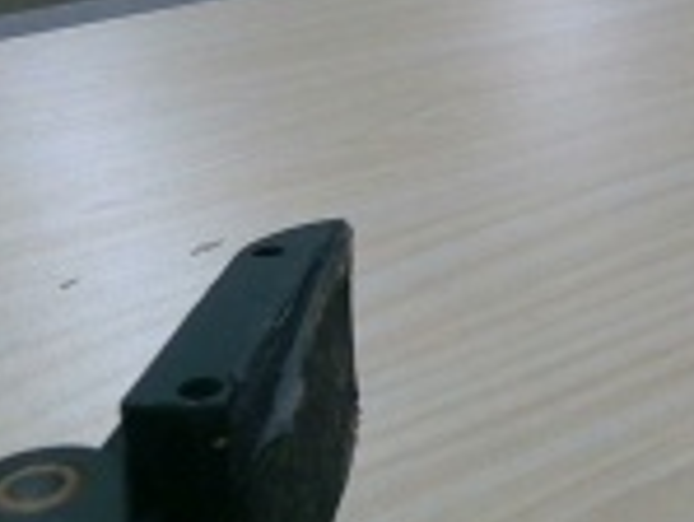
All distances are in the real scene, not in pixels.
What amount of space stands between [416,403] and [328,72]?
0.179 m

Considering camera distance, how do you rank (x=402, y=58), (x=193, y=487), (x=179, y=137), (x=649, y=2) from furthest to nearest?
(x=649, y=2), (x=402, y=58), (x=179, y=137), (x=193, y=487)

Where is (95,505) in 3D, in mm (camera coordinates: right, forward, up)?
(-16, 70, -16)

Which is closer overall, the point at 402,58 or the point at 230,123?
the point at 230,123

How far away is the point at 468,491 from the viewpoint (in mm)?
179

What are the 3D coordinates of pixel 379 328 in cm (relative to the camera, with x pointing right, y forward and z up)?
(0.8, 22.3, -1.5)

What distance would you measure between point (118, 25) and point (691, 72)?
0.225 metres

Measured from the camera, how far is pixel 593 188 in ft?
0.860

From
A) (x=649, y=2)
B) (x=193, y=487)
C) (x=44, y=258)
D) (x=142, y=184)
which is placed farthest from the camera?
(x=649, y=2)

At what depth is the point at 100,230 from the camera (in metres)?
0.276

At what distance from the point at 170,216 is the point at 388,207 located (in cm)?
5.7

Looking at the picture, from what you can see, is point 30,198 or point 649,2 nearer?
point 30,198

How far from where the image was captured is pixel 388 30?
38.3 centimetres

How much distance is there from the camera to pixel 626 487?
17.3 cm

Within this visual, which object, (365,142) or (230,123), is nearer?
(365,142)

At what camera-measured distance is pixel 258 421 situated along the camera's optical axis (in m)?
0.077

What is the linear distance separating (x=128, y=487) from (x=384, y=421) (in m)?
0.128

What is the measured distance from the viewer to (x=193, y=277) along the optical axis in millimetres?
251

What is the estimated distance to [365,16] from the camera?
1.309ft

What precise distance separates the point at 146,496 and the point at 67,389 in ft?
0.503

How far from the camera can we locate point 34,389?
0.732 ft

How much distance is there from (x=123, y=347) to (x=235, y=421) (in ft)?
0.532

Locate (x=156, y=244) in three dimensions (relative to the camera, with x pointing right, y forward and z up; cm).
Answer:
(-4.6, 26.6, 0.4)
